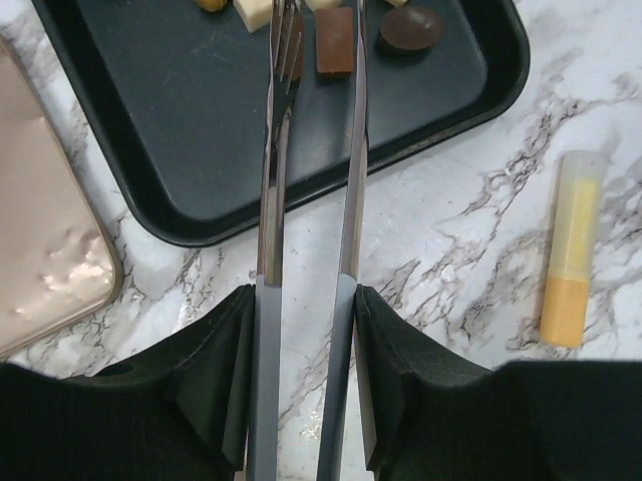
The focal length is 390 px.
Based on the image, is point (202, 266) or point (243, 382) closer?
point (243, 382)

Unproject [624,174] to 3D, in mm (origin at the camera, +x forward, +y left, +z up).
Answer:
(247, -191, 45)

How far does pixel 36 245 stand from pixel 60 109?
0.082m

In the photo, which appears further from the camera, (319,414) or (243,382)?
(319,414)

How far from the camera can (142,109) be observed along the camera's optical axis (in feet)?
0.768

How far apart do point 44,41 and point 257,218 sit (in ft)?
0.558

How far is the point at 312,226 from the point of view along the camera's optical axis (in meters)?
0.241

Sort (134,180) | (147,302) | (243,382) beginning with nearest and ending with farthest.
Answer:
(243,382)
(134,180)
(147,302)

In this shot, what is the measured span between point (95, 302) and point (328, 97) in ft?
0.611

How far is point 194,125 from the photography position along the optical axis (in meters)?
0.236

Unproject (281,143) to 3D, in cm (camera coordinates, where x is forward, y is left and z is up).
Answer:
(14.7, 1.6, 3.8)

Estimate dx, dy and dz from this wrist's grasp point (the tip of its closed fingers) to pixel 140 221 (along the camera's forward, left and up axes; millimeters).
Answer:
(63, 93, 32)

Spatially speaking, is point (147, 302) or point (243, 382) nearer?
point (243, 382)

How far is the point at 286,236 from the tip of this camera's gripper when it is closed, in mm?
96

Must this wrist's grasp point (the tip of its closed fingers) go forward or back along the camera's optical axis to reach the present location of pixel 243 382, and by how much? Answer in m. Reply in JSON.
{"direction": "back", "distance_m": 0.033}

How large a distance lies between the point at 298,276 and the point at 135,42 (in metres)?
0.171

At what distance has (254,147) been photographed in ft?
0.777

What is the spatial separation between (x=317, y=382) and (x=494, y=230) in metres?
0.145

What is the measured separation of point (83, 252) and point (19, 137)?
77 mm

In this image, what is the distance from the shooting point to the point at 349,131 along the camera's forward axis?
238mm

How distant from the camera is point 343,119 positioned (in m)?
0.238

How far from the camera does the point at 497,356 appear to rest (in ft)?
0.811

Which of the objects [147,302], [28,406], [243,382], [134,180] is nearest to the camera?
[28,406]

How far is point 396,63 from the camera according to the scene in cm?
23.9

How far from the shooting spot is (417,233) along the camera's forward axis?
24.4 cm

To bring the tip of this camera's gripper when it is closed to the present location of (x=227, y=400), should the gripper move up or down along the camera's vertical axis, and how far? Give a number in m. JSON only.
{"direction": "down", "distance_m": 0.020}

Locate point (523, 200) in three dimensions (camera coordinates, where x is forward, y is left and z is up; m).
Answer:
(0.245, -0.125, 0.028)
